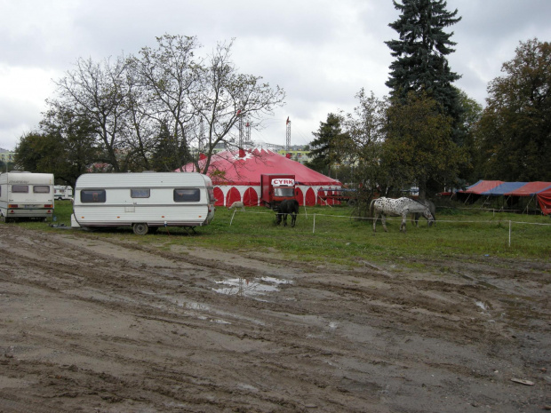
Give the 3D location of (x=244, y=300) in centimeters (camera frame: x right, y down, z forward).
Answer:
(-56, 173, 852)

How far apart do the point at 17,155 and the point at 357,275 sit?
2048 inches

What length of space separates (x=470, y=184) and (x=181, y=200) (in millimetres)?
38244

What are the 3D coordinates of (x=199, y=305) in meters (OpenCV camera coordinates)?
(-1.34, 1.74, 8.17)

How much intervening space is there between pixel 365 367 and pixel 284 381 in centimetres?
106

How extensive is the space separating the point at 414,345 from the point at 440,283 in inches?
165

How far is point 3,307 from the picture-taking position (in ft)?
25.4

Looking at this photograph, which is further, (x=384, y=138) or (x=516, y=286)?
(x=384, y=138)

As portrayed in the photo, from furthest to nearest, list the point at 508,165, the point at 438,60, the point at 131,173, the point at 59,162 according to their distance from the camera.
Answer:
1. the point at 508,165
2. the point at 438,60
3. the point at 59,162
4. the point at 131,173

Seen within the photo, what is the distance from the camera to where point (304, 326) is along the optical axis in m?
6.99

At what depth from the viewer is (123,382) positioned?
4.88 meters

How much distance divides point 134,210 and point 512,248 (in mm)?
14334

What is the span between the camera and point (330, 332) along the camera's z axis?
264 inches

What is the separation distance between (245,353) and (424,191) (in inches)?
1007

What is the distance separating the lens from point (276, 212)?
80.5 ft

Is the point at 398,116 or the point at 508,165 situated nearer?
the point at 398,116

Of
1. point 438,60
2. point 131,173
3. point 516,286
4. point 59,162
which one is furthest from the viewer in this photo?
point 438,60

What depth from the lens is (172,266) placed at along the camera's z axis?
472 inches

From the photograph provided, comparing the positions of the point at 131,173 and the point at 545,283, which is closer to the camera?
the point at 545,283

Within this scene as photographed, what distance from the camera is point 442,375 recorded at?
17.2 ft

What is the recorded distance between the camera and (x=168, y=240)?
1786 cm

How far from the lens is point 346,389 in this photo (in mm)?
4836

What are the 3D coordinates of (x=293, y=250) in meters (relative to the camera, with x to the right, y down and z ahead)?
(0.59, 1.40, 14.90)
